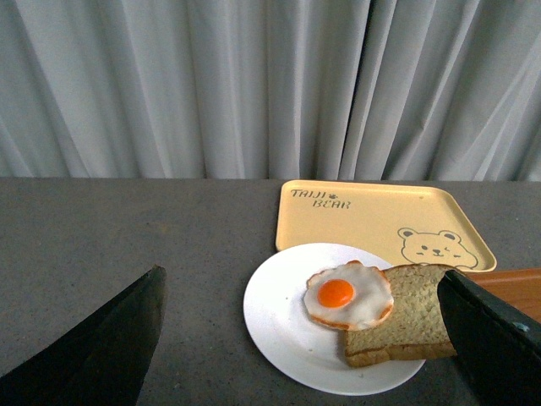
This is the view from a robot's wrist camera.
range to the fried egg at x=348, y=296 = 36.9 centimeters
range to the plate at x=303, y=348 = 35.1 centimeters
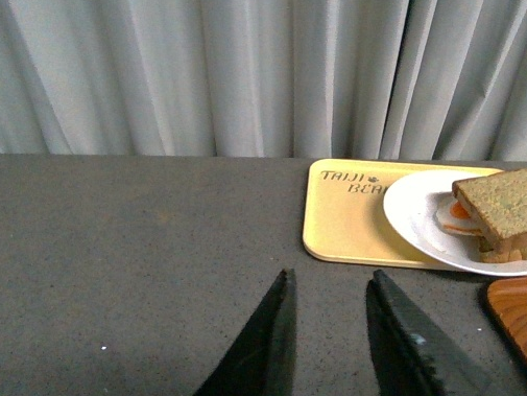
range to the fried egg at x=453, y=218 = 50.4 centimeters
